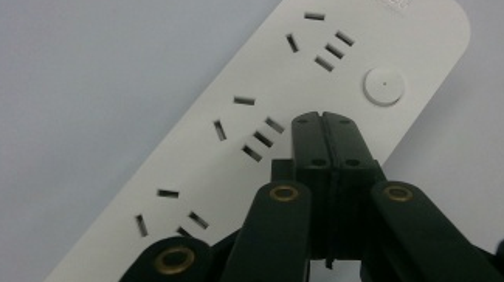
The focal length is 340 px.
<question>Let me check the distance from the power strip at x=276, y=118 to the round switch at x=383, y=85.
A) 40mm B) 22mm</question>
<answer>A</answer>
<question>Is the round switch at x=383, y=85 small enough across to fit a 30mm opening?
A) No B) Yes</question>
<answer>B</answer>
